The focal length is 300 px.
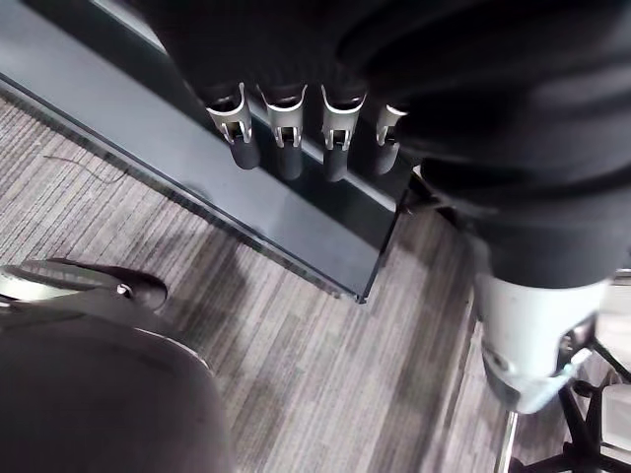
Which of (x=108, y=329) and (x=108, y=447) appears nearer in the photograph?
(x=108, y=447)

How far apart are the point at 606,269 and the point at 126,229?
62.0cm

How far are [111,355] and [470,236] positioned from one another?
19.8 cm

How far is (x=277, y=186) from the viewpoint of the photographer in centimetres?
51.3

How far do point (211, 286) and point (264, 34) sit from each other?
57.0 centimetres

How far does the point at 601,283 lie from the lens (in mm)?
75

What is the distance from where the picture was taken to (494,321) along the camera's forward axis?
3.79 inches

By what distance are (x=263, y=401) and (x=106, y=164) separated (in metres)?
0.53

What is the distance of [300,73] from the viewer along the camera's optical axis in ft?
0.25

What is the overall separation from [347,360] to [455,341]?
355 millimetres

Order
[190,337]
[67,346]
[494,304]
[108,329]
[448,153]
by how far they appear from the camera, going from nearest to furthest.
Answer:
[448,153], [494,304], [67,346], [108,329], [190,337]

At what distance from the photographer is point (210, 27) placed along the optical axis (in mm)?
67

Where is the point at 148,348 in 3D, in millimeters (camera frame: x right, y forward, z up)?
(-114, 196, -67)

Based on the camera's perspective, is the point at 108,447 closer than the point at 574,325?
No

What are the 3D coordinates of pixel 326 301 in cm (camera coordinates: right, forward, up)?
(0.6, 69.1, -12.8)

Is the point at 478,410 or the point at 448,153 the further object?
the point at 478,410

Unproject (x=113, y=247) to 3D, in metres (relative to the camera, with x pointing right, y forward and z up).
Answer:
(-0.363, 0.519, -0.004)

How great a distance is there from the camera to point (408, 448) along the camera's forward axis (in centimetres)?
74.5

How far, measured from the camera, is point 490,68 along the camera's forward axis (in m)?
0.05

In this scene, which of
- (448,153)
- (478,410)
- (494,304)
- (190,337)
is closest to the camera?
(448,153)

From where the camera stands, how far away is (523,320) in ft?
0.29

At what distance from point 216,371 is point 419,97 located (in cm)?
62.1

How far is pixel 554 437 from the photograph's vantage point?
101.2cm
